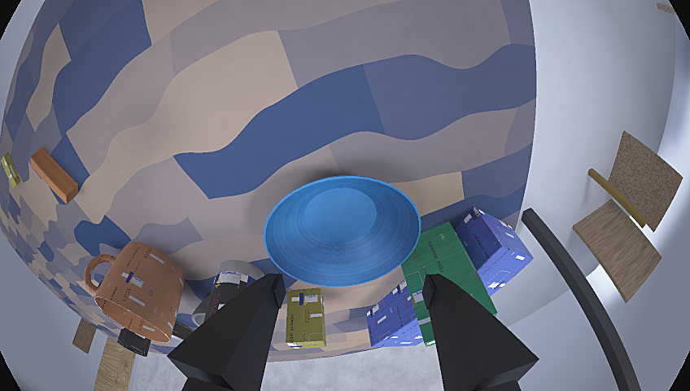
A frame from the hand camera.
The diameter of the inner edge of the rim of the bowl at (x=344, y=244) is 0.111 meters.
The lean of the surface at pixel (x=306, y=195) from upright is 47 deg.
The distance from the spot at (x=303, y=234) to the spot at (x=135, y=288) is 0.180 meters.
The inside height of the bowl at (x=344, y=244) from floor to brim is 0.029 meters.
